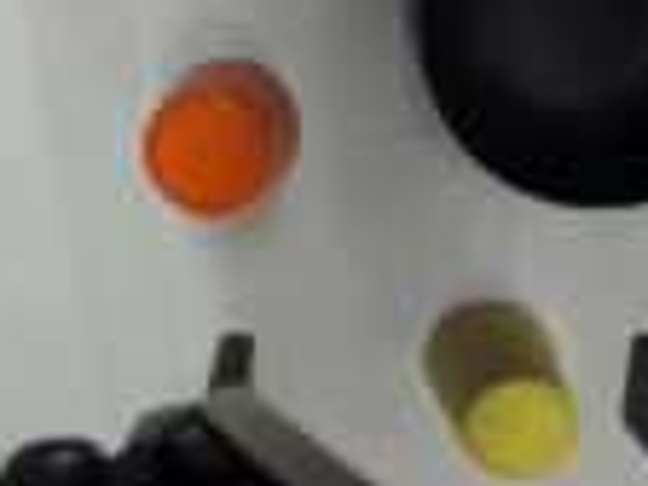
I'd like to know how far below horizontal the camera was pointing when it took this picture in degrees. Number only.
74
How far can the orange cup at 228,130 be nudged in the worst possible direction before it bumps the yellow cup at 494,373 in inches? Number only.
5.0
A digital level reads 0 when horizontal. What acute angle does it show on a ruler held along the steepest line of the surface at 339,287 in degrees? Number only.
0
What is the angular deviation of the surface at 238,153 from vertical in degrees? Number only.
86
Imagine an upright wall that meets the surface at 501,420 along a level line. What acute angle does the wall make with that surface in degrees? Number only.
89
